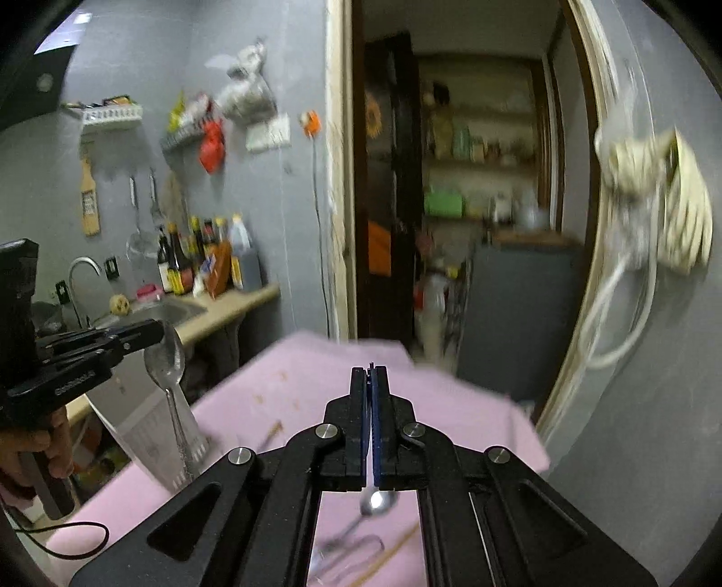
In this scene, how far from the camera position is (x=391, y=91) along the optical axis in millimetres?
1190

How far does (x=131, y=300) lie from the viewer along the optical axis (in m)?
0.813

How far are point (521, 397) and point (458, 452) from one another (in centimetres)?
125.6

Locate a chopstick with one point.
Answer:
[392, 551]

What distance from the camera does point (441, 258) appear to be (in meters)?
1.902

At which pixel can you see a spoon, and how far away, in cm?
[165,356], 18.8 cm

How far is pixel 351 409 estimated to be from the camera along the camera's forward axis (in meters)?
0.091

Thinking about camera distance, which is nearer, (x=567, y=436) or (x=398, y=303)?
(x=567, y=436)

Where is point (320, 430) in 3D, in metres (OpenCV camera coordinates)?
(-0.013, 0.037, 0.076)

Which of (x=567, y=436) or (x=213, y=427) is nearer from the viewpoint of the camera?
(x=213, y=427)

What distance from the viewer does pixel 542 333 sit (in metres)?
0.929

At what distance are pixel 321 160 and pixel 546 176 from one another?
4.742 feet

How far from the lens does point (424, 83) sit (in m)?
1.461

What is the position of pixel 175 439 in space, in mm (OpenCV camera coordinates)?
(-237, 169, 263)

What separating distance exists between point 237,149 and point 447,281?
4.467 ft

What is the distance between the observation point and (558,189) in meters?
1.229

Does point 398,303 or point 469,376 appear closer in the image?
point 469,376

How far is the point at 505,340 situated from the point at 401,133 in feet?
3.800

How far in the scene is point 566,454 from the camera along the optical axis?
63.8cm
